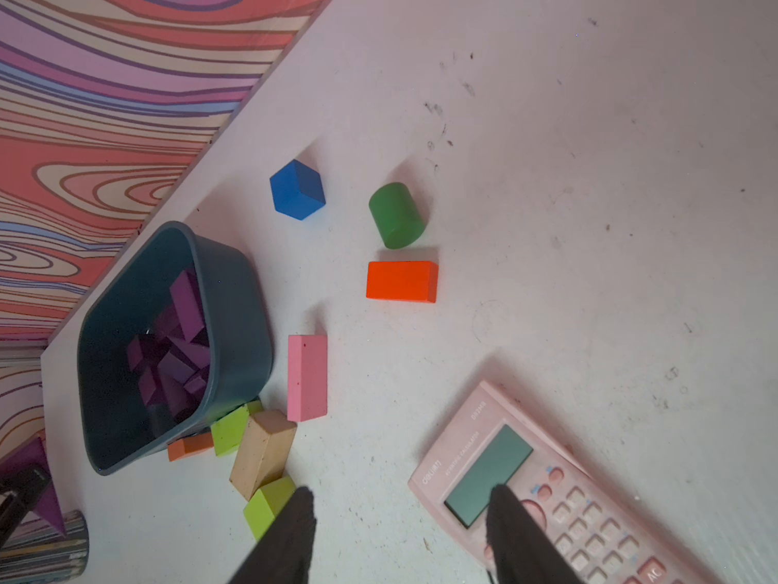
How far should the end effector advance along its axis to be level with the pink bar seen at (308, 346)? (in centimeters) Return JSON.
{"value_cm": 16.5}
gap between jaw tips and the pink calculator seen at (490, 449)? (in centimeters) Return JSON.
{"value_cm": 11.7}
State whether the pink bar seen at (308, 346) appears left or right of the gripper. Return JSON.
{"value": "left"}
